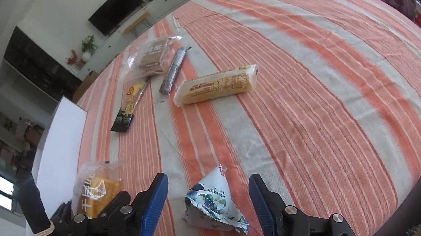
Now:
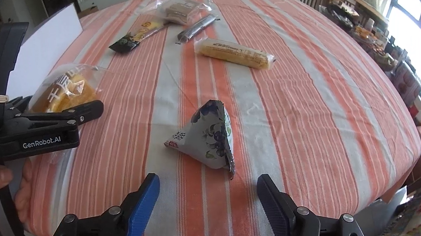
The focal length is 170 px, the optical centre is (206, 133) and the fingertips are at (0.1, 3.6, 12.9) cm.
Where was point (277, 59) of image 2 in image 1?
[261, 64]
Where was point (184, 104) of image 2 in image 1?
[188, 171]
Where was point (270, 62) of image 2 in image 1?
[252, 77]
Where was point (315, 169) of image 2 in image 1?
[336, 189]
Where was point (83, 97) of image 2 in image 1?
[109, 192]
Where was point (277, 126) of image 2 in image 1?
[282, 157]
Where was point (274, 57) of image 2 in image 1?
[256, 65]
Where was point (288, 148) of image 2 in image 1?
[299, 179]
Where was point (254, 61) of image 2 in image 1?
[235, 88]
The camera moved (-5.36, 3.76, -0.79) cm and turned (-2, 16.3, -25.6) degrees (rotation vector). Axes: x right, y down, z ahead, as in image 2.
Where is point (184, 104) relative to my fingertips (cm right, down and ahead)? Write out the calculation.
In image 1: (188, 171)
Lens distortion: small
Without the rotation = (188, 171) rotated by (2, -16.3, 25.6) degrees = (123, 144)
Disparity in x = 123 - 184 = -61 px
Pixels from centre = 123 - 206 = -83 px
Depth = (focal length × move right - pixels from centre × move ahead) / disparity = (170 × (-5.36) - (-83) × (-0.79)) / (-61) = (-911.2 - 65.57) / (-61) = -976.77 / (-61) = 16.0 cm
Right of the camera = (x - centre x) × depth / focal length = (184 - 206) × 16.0 / 170 = -2.1 cm
Down from the camera = (y - centre y) × depth / focal length = (104 - 133) × 16.0 / 170 = -2.7 cm
Offset = (right, down, depth) - fingertips = (-2.1, -2.7, 16.0) - (0.1, 3.6, 12.9) = (-2.2, -6.3, 3.1) cm
If I closed now, would that point be between the fingertips? no
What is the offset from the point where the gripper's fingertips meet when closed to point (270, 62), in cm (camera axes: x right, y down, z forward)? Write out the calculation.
In image 1: (252, 77)
Lens distortion: too large to triangulate
Depth by eye ≈ 17.9 cm
Right of the camera ≈ 7.6 cm
Down from the camera ≈ -8.5 cm
Offset = (right, down, depth) - fingertips = (7.6, -8.5, 17.9) - (0.1, 3.6, 12.9) = (7.5, -12.1, 5.0) cm
If I closed now, would that point be between the fingertips? no
